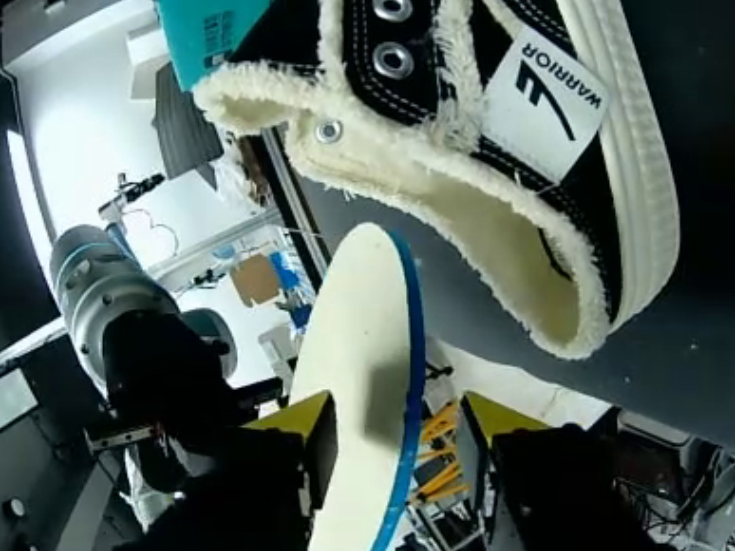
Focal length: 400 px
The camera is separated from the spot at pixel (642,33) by 92 millimetres.
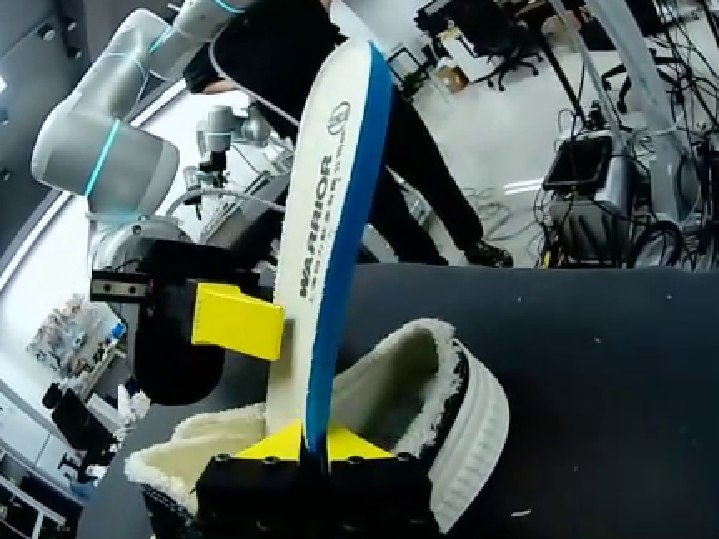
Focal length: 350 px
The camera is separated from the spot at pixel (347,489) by 70 millimetres.
